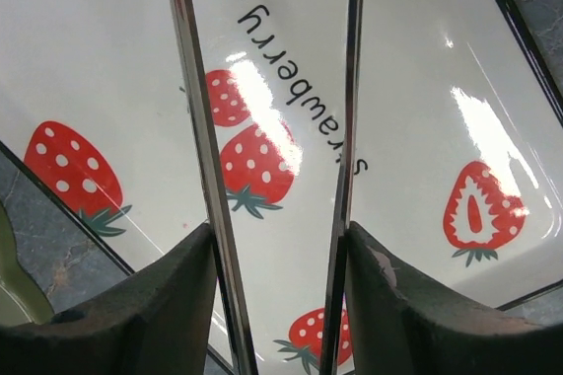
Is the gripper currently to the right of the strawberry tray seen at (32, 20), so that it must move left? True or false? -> true
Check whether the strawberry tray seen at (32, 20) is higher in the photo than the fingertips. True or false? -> true
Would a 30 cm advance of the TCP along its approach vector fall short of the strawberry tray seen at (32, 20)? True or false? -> false
